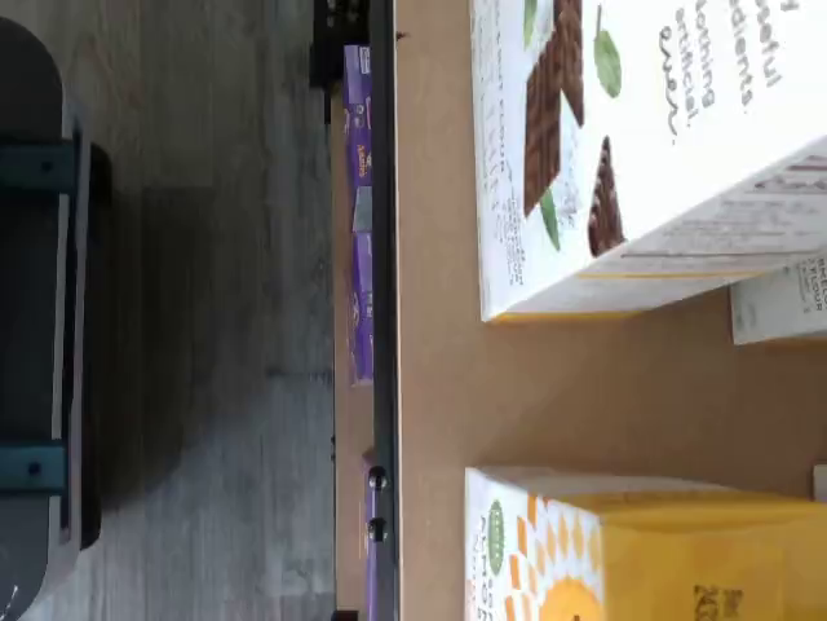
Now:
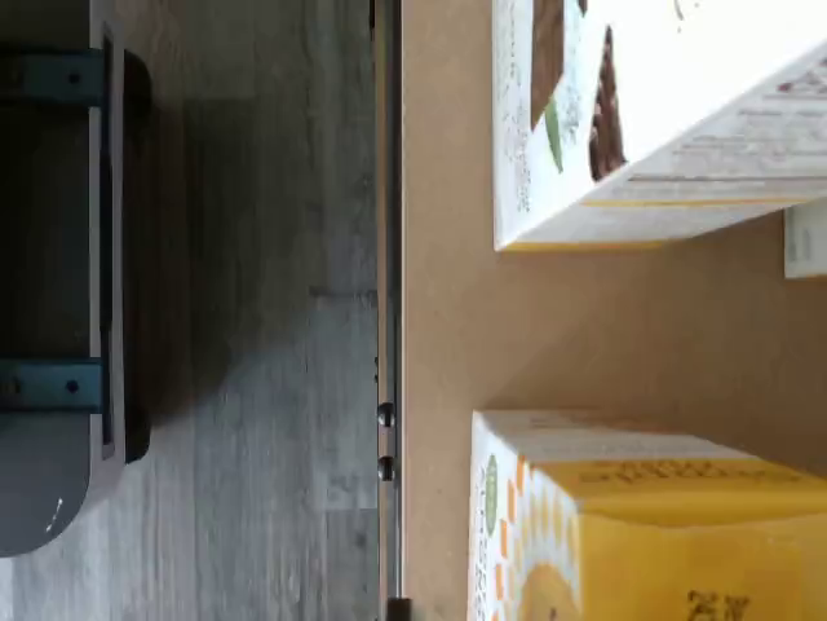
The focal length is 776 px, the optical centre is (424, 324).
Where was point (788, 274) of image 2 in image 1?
[737, 341]
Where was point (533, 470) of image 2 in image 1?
[547, 502]
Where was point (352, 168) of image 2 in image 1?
[308, 253]
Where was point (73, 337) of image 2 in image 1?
[34, 419]
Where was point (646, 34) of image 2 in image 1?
[642, 144]
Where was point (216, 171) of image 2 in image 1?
[174, 256]
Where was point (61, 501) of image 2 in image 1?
[16, 588]
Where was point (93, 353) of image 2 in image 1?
[55, 435]
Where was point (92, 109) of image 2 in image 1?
[61, 195]
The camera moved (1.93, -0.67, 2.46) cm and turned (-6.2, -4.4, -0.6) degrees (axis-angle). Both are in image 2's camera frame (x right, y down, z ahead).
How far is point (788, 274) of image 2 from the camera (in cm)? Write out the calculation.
In image 1: (737, 341)
Lens distortion: small
With the camera's turn undone = (737, 341) rotated by (6.2, 4.4, 0.6) degrees = (810, 260)
Parallax in x = 810 - 788 = 22 px
Pixels from centre = 810 - 424 = 386 px
Depth = (focal length × move right - pixels from centre × move ahead) / parallax = (776 × 1.93 - 386 × 2.46) / 22 = (1497.68 - 949.56) / 22 = 548.12 / 22 = 24.9 cm
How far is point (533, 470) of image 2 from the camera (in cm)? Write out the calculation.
In image 1: (547, 502)
Lens distortion: small
With the camera's turn undone = (547, 502) rotated by (6.2, 4.4, 0.6) degrees = (605, 419)
Parallax in x = 605 - 533 = 72 px
Pixels from centre = 605 - 424 = 181 px
Depth = (focal length × move right - pixels from centre × move ahead) / parallax = (776 × 1.93 - 181 × 2.46) / 72 = (1497.68 - 445.26) / 72 = 1052.42 / 72 = 14.6 cm
